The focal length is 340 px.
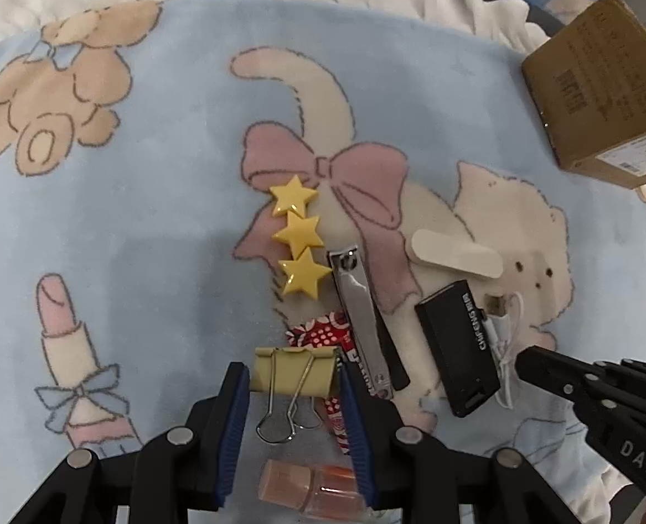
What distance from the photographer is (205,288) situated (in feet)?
0.415

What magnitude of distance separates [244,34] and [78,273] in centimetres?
14.6

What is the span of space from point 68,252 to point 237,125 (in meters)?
0.092

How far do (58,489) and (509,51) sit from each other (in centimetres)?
35.5

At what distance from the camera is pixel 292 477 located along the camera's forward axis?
0.110 metres

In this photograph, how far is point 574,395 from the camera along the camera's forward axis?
4.57 inches

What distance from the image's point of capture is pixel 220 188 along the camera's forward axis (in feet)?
0.442

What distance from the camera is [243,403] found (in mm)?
95

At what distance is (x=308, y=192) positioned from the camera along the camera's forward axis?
0.141 meters

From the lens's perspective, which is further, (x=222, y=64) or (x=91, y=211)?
(x=222, y=64)

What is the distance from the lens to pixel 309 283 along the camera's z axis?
0.428ft

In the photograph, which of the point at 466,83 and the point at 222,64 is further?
the point at 466,83

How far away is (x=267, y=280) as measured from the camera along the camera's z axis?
0.441 feet

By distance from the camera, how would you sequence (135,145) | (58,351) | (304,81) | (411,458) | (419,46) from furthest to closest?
1. (419,46)
2. (304,81)
3. (135,145)
4. (58,351)
5. (411,458)

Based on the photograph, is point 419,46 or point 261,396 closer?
point 261,396

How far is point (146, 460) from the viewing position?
5.6 cm

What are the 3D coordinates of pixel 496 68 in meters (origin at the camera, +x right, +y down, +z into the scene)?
(0.135, -0.149, 0.204)

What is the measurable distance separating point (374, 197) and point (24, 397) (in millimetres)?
182

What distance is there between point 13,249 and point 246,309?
0.110m

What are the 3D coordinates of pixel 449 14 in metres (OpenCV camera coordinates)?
(0.105, -0.198, 0.203)

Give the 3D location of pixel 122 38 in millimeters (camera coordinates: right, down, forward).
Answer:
(-103, -123, 128)

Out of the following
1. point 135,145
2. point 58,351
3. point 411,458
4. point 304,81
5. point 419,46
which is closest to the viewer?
point 411,458

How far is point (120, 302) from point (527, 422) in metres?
0.223
